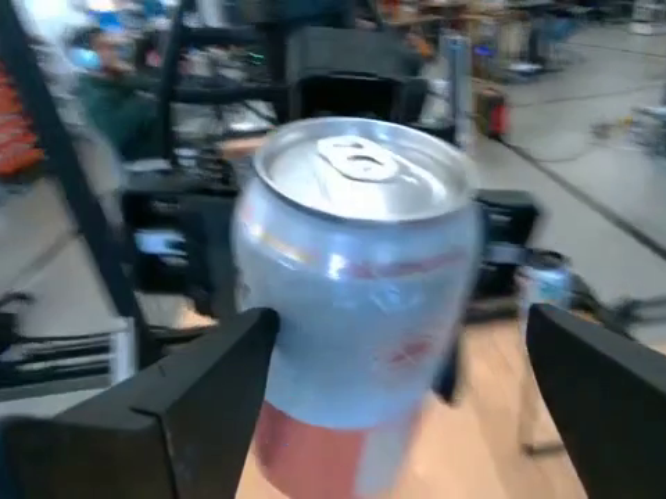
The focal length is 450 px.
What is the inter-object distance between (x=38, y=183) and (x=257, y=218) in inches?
204.07

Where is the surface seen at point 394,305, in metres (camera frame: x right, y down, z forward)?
(0.014, 0.013, 0.105)

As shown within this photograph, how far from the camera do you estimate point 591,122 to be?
12.486ft

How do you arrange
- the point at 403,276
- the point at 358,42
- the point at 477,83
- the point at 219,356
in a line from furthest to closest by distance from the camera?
the point at 477,83 > the point at 358,42 > the point at 403,276 > the point at 219,356

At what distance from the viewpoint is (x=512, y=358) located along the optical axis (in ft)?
2.082

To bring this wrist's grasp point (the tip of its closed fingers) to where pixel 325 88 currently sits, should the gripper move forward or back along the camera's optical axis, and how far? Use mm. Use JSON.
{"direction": "forward", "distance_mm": 62}

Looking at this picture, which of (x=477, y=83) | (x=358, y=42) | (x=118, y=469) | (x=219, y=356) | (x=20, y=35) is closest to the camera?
(x=118, y=469)

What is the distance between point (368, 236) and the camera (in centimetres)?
10.2

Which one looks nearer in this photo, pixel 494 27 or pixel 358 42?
pixel 358 42

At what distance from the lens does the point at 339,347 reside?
11.0cm

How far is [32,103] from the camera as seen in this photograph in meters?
0.594

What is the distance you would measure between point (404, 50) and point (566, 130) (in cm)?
416.5

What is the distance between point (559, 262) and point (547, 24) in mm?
5275

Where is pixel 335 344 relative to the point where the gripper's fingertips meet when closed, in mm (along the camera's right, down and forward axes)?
(-15, 5, 2)

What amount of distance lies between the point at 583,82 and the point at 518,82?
68.5cm

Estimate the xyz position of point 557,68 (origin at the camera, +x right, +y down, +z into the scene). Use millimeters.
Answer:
(2584, -2088, 5049)

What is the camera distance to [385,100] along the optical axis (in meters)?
0.177

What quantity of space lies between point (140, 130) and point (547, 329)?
235.1 centimetres

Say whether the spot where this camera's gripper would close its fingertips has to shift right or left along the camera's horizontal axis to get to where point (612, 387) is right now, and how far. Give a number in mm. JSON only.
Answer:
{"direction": "right", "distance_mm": 32}

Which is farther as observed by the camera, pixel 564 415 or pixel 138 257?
pixel 138 257

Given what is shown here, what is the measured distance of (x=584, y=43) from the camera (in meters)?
5.172

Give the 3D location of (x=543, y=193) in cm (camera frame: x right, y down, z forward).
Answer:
(135.2, -36.1, 283.3)

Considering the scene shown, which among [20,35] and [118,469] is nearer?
[118,469]

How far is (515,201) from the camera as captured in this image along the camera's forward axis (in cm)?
18.6

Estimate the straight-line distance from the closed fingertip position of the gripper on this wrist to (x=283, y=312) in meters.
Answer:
0.028

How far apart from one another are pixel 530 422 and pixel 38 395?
742 mm

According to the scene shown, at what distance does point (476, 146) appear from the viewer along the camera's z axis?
371.9 cm
